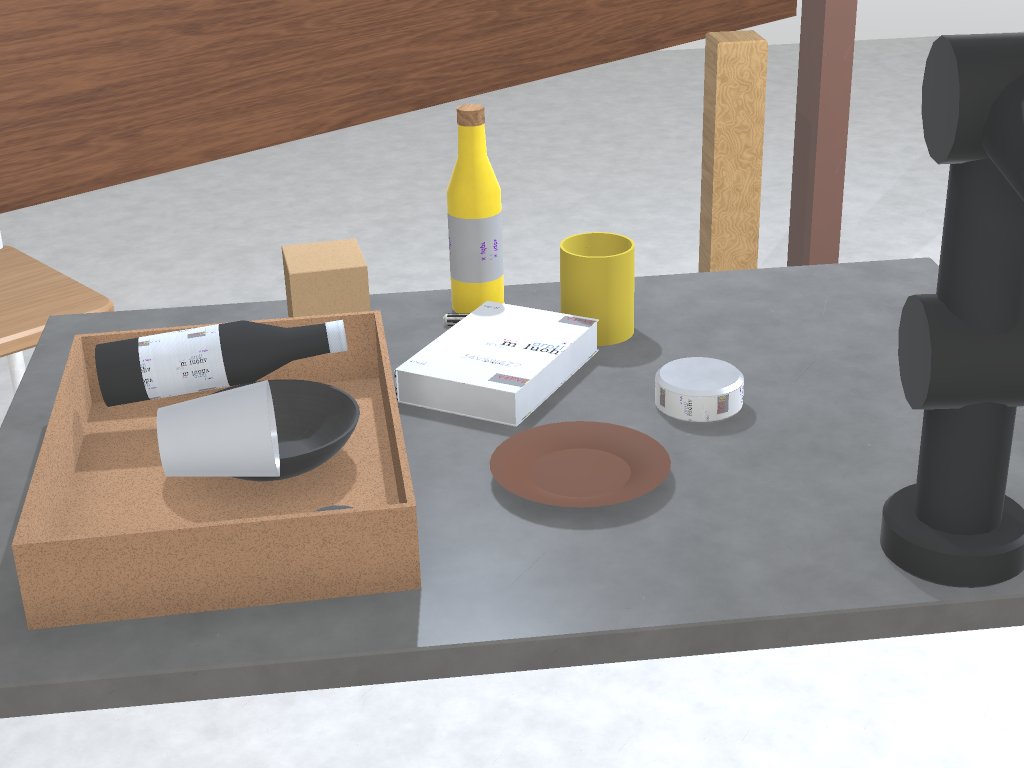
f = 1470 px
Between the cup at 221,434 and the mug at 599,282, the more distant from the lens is the mug.
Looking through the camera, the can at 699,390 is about 1.39m away.
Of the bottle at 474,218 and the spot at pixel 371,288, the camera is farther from the spot at pixel 371,288.
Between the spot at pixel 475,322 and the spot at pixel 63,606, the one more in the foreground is the spot at pixel 63,606.
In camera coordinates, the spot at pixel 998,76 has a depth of 0.99m.
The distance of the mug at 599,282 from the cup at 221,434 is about 0.50m.
